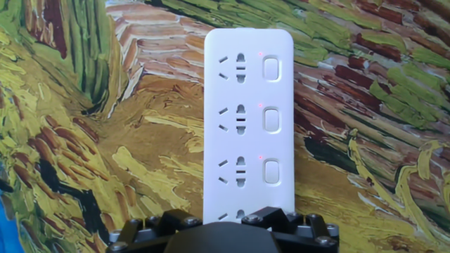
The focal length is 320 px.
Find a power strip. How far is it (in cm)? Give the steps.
Pixel: (249, 53)
Opposite edges: (204, 125), (293, 125)
Size in the image = 293 − 204 = 89 px
Actual size ≈ 7.2 cm
Depth = focal length × actual size ÷ size in the image = 320 × 7.2 ÷ 89 = 25.9 cm
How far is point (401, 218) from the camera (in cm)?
28.6
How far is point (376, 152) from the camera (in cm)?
28.7
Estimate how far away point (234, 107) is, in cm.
25.6
